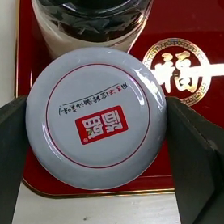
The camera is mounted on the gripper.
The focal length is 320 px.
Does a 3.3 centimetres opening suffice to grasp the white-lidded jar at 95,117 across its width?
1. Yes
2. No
2
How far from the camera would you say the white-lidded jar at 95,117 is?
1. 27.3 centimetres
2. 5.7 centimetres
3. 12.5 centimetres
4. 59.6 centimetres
3
